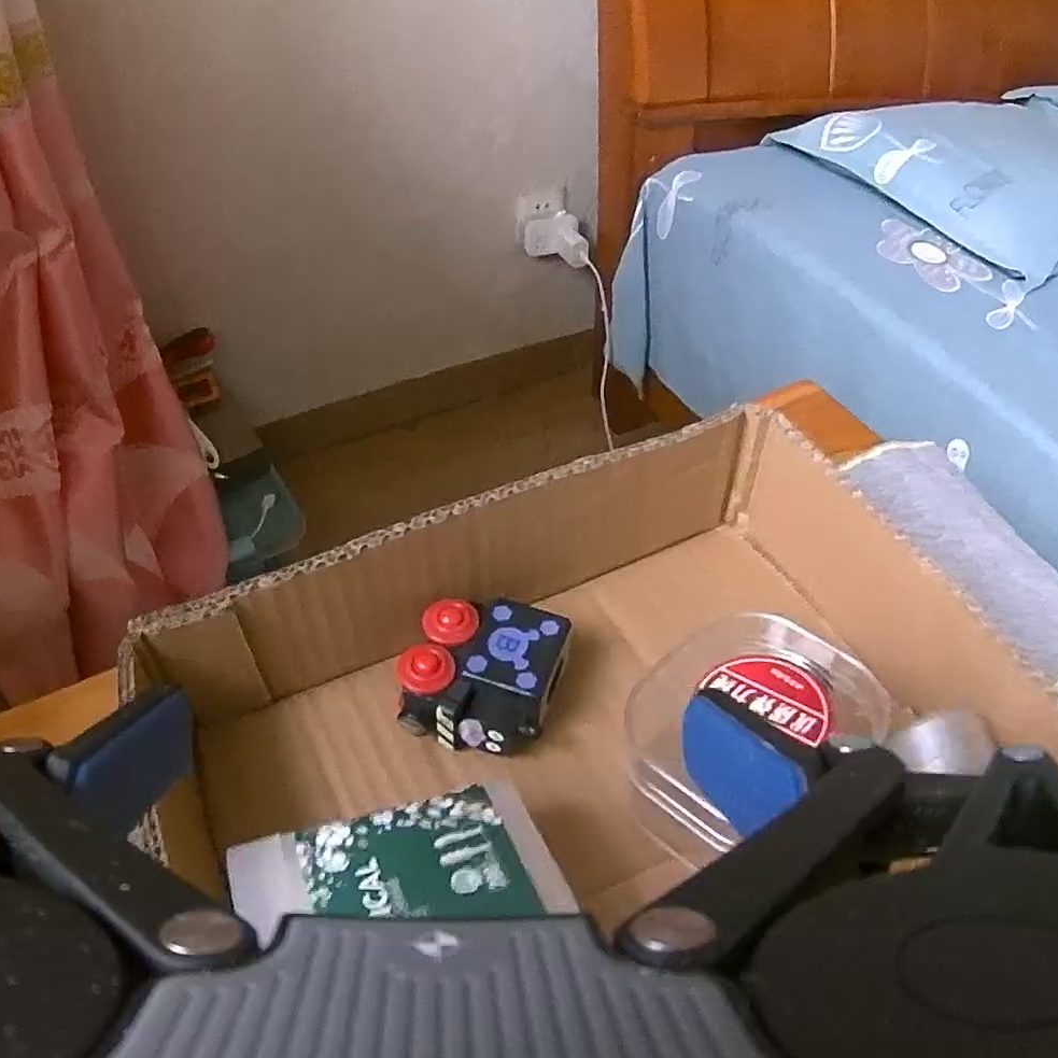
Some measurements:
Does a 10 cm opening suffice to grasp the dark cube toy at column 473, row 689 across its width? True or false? True
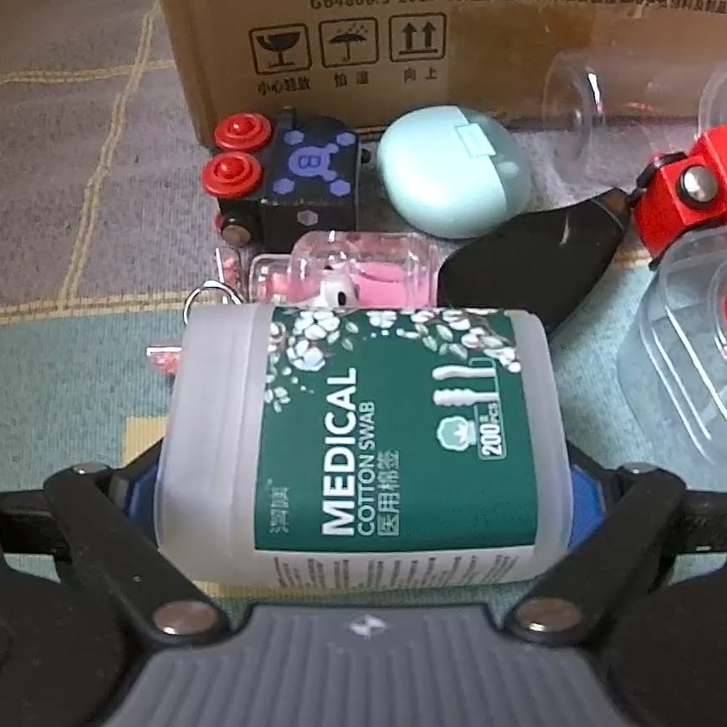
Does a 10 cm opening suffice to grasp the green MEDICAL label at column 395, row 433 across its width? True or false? True
